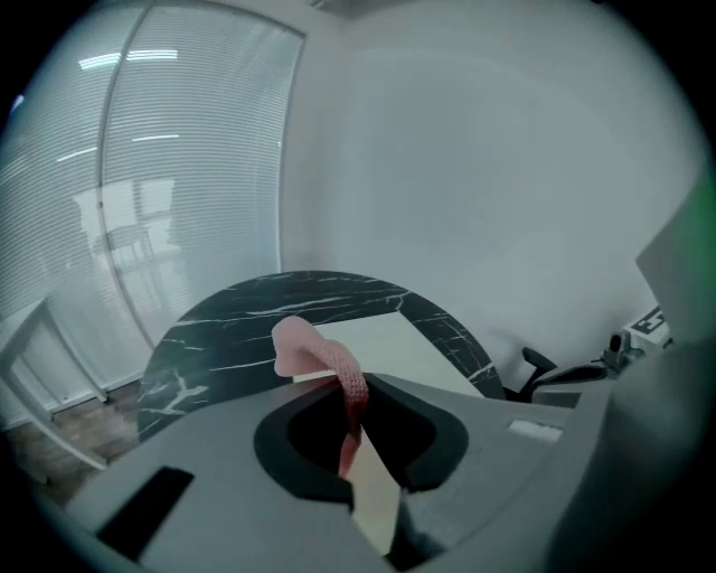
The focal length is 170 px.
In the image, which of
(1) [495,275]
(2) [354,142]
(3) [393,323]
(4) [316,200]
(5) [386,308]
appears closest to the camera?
(3) [393,323]

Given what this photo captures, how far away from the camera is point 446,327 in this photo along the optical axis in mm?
447

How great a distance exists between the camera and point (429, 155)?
64.4 cm

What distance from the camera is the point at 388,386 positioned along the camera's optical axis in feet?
0.27

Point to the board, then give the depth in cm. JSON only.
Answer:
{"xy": [392, 343], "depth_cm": 28.9}

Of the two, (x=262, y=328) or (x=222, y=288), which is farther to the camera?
(x=222, y=288)

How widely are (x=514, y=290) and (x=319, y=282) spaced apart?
799mm

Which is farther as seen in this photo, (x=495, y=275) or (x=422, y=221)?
(x=422, y=221)

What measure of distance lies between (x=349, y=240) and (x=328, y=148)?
711 millimetres

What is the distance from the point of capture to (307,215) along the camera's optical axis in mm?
1198

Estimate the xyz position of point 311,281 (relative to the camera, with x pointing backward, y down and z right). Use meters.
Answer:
(-0.599, -0.024, -0.168)

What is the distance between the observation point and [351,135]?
0.86 metres

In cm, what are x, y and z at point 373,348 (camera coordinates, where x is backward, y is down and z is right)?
(-27.3, 10.2, 2.5)

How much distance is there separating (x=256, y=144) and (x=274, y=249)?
715 millimetres

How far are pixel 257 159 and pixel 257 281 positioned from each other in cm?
86.7

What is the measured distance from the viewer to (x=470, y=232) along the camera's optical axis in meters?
0.63

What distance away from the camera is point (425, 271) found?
0.81m

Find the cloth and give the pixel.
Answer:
(318, 351)

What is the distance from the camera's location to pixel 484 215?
57.7 centimetres
